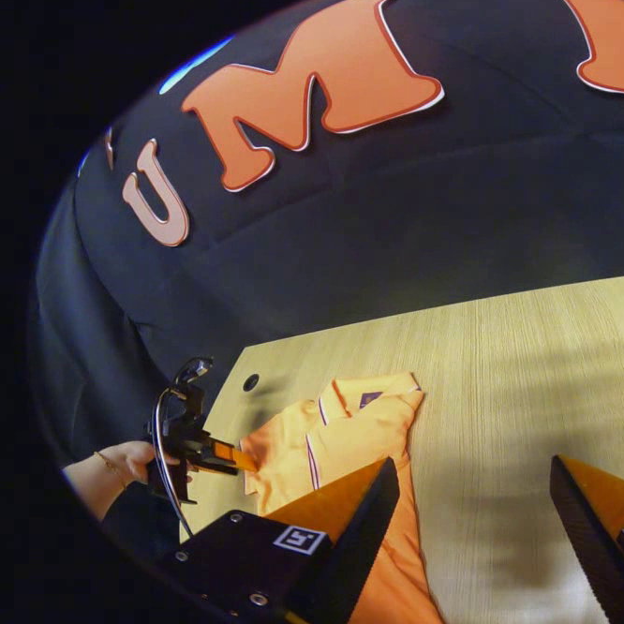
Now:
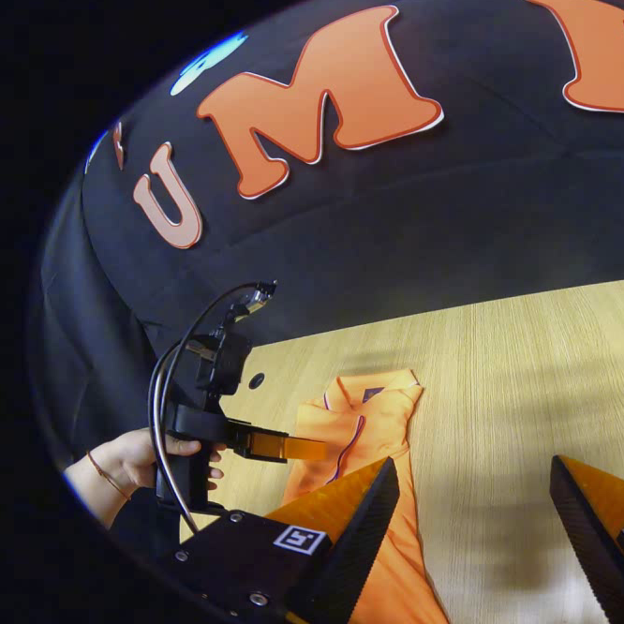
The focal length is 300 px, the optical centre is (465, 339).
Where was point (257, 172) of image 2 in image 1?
[241, 163]
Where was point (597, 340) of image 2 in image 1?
[613, 339]
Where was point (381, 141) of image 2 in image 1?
[374, 122]
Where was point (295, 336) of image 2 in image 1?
[291, 334]
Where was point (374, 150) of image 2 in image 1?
[366, 133]
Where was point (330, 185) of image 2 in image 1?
[319, 173]
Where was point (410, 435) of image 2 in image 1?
[411, 445]
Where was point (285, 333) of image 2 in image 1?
[279, 331]
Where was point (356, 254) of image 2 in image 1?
[350, 247]
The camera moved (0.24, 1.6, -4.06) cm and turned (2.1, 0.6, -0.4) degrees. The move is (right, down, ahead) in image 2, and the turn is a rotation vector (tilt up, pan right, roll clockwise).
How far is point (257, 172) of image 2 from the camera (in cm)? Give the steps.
In image 1: (241, 163)
Lens distortion: too large to triangulate
Depth ≈ 32.1 cm
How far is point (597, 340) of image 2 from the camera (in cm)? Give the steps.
In image 1: (613, 339)
Lens distortion: too large to triangulate
Depth ≈ 44.4 cm
